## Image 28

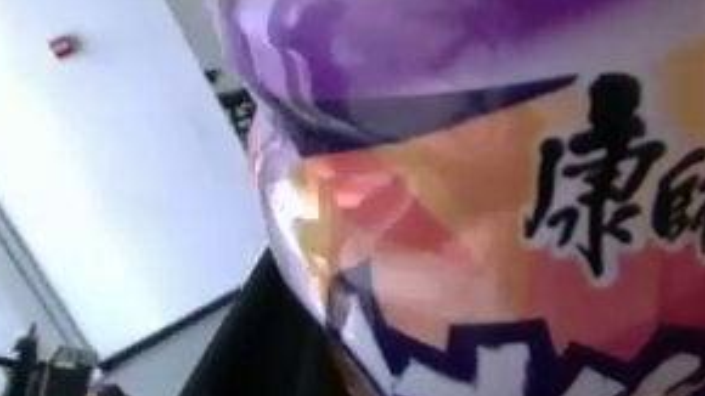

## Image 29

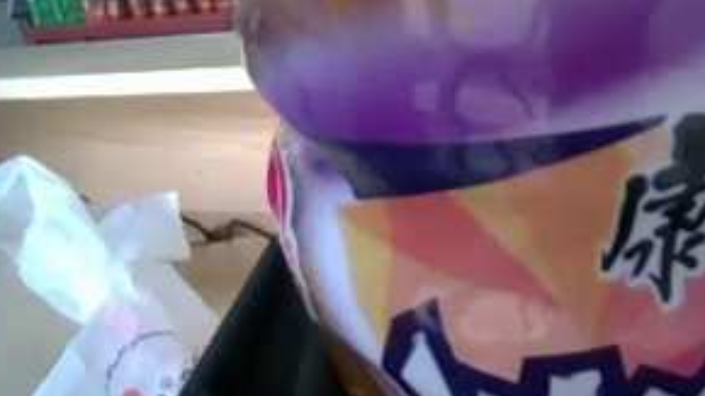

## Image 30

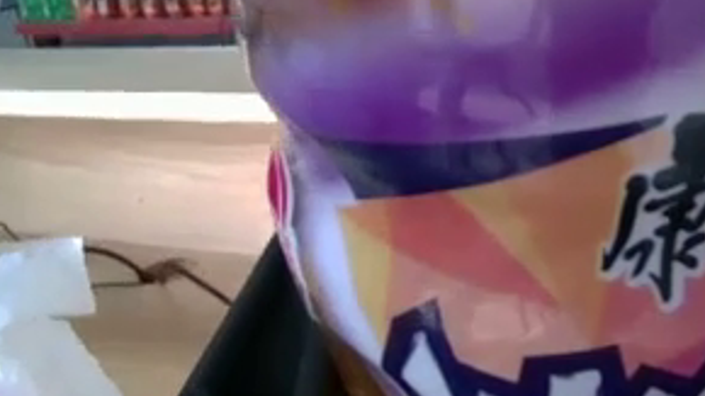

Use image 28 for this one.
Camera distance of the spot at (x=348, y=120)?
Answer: Maybe 6.2 cm.
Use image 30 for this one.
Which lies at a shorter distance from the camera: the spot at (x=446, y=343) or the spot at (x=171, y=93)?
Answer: The spot at (x=446, y=343) is the nearer one.
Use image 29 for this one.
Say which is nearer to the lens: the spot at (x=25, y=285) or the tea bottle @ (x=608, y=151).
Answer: The tea bottle @ (x=608, y=151) sits closer.
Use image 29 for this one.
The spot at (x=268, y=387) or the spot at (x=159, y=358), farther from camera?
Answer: The spot at (x=159, y=358).
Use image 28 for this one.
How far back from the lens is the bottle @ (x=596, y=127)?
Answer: About 5.6 cm.
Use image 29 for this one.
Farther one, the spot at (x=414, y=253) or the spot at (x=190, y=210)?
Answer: The spot at (x=190, y=210) is the farther one.
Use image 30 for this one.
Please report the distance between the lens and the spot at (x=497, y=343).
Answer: It's 6.8 cm away.
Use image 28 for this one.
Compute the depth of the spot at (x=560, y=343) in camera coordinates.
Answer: 6.6 cm or so.
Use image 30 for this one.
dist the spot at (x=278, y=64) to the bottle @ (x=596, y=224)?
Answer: That's roughly 2.9 cm.
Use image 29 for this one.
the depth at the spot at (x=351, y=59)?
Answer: 6.1 cm, roughly.
